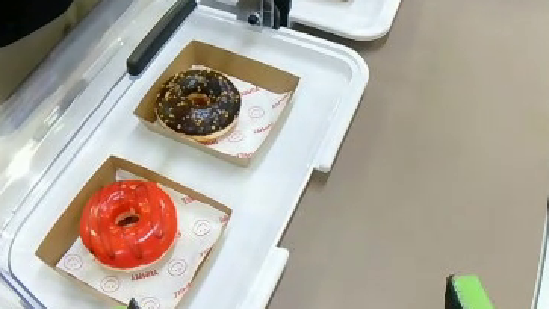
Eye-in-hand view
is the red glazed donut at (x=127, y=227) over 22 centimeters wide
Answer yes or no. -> no
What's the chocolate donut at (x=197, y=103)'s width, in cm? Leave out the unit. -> 8.9
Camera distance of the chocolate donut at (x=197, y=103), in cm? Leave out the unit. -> 58.9
